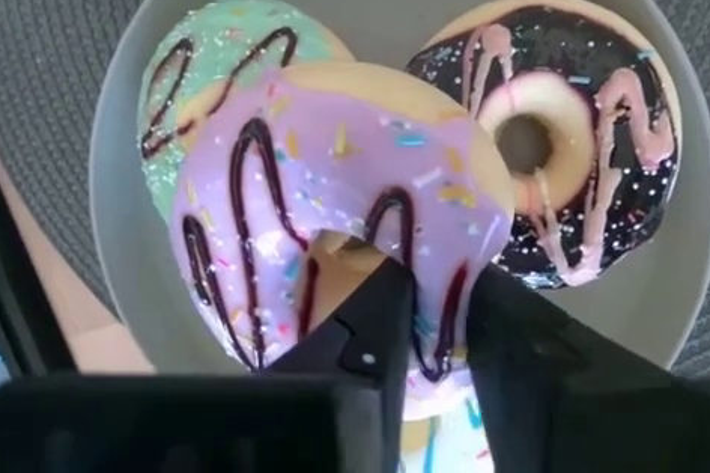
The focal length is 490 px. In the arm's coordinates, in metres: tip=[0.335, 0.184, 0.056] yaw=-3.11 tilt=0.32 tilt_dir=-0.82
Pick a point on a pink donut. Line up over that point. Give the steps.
Pink donut: pixel (342, 217)
Where the gripper would land: (441, 285)
Offset right in the image ≈ -0.018 m
Offset up in the image ≈ 0.017 m
Image right, in the arm's axes = (cos(yaw), sin(yaw)) = (cos(-3.11), sin(-3.11)) = (-1.000, -0.032)
Image up, in the arm's axes = (-sin(yaw), cos(yaw)) = (0.032, -1.000)
Move = offset right × image right + offset up × image up = -0.018 × (-1.000, -0.032) + 0.017 × (0.032, -1.000) = (0.019, -0.016) m
Target = tip + move = (0.335, 0.184) + (0.019, -0.016) = (0.354, 0.168) m
Length of the move = √(0.019² + (-0.016)²) = 0.025 m
Already lined up (within 0.02 m)? 0.025 ≥ 0.02, so no
